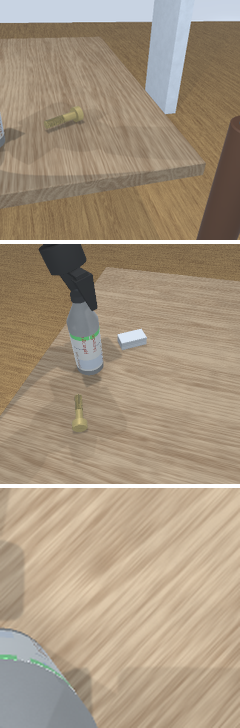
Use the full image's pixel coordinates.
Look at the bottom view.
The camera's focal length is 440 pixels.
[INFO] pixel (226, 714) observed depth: 31.6 cm
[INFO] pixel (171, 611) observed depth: 30.1 cm
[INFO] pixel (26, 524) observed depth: 27.2 cm
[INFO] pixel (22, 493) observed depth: 27.0 cm
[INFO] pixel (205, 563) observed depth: 30.6 cm
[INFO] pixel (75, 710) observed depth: 13.8 cm
